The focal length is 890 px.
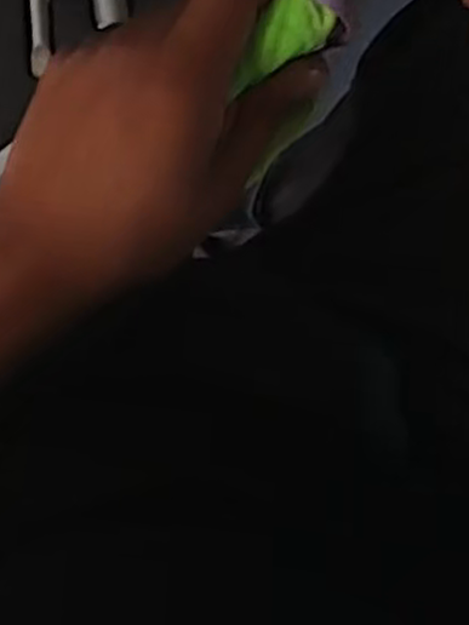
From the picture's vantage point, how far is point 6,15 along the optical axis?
1.476 feet

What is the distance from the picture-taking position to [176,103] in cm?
28.2

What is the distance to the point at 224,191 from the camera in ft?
1.03

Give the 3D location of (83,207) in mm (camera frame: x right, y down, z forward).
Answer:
(-51, -35, 296)

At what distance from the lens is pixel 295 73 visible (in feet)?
0.99

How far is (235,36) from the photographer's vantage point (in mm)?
289

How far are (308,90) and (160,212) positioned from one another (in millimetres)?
69

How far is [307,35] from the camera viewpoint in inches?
11.36

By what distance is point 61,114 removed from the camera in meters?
0.30

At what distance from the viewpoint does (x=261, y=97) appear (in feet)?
0.98

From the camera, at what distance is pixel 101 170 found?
0.29 metres

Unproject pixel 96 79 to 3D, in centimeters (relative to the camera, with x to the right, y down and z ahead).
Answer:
(-4.6, -7.9, 29.3)

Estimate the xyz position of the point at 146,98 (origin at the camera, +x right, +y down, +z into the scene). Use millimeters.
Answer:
(-28, -69, 282)
